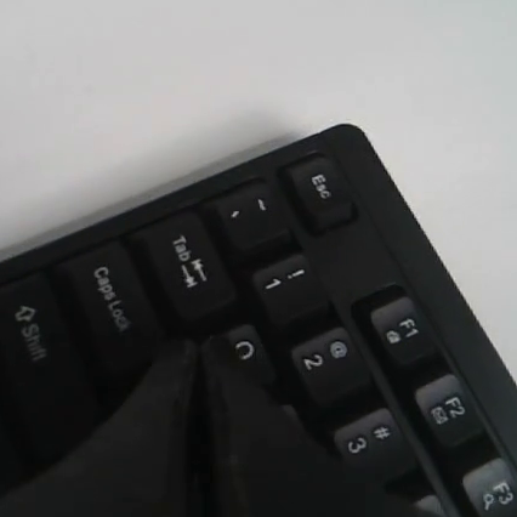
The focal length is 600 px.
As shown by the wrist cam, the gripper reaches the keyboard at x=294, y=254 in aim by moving up.
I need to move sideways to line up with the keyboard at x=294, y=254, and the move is 0.023 m right.
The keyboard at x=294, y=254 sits 0.139 m from the camera.
